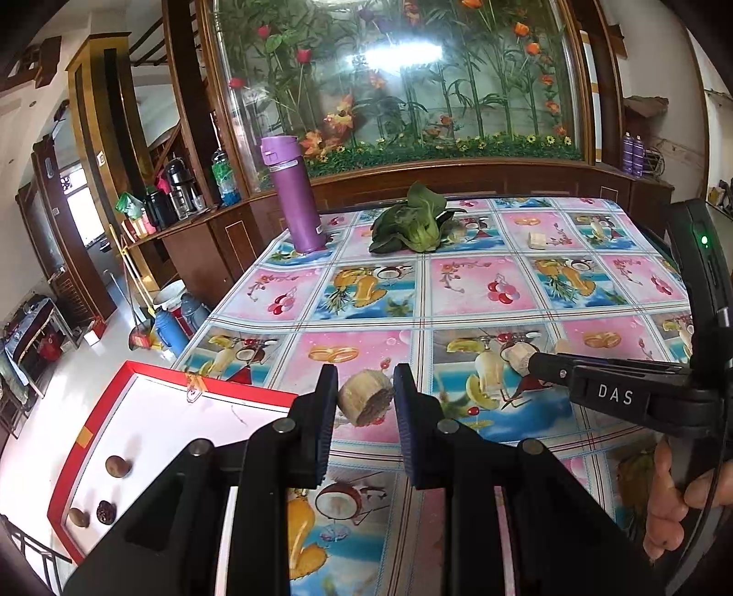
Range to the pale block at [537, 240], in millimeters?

About 363 mm.

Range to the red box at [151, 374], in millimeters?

About 262 mm.

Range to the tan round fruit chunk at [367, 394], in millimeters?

About 103 mm.

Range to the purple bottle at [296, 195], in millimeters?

About 452 mm.

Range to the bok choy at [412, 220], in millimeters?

About 383 mm.

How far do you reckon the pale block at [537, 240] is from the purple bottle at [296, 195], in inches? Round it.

About 16 in.

